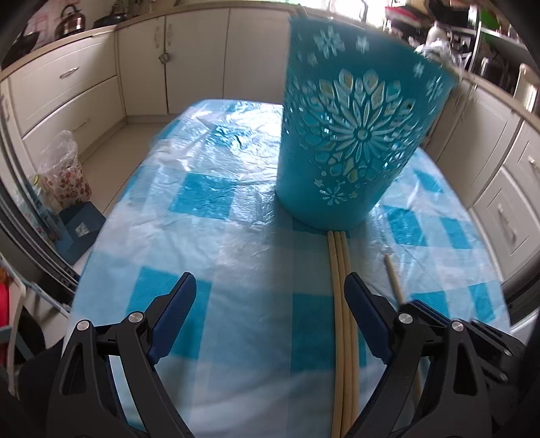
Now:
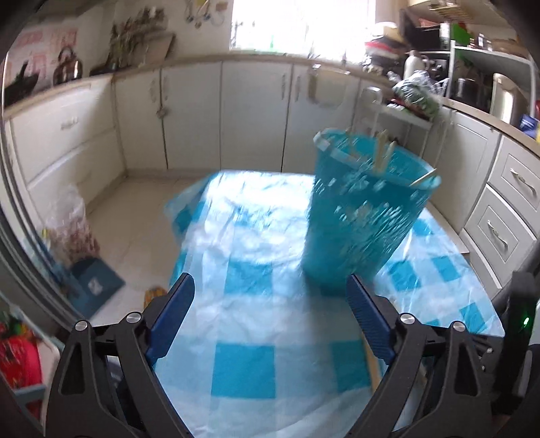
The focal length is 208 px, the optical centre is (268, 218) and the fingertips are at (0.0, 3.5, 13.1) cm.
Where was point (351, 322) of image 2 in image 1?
[324, 270]
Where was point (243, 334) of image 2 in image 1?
[177, 261]
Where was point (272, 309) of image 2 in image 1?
[222, 235]
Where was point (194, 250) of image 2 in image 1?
[151, 163]
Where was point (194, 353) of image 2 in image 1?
[113, 278]
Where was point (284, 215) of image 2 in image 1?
[266, 139]
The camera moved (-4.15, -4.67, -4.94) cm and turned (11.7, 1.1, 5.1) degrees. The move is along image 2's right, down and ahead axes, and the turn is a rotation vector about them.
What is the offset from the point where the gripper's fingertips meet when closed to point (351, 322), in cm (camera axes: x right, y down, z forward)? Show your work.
Match in image 1: (324, 270)
Lens distortion: too large to triangulate
Depth by eye ≈ 19.4 cm
Right of the camera ≈ 9.0 cm
Down from the camera ≈ 11.4 cm
Offset = (right, down, depth) - fingertips = (9.0, 11.4, 19.4) - (0.0, 3.5, 13.1) = (9.0, 7.9, 6.3) cm
Between the fingers? no
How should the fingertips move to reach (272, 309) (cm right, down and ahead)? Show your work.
Match in image 1: (222, 235)
Lens distortion: small
With the camera's turn undone = (222, 235) rotated by (-11.7, -1.1, -5.1) degrees = (220, 284)
Disparity in x = 220 - 272 = -52 px
Pixels from centre = 220 - 268 = -48 px
Depth = (focal length × move right - pixels from centre × move ahead) / disparity = (208 × (-4.15) - (-48) × (-4.94)) / (-52) = (-863.2 - 237.12) / (-52) = -1100.32 / (-52) = 21.2 cm
Right of the camera ≈ 0.5 cm
Down from the camera ≈ 9.9 cm
Offset = (right, down, depth) - fingertips = (0.5, 9.9, 21.2) - (0.0, 3.5, 13.1) = (0.5, 6.4, 8.1) cm
Between the fingers? no
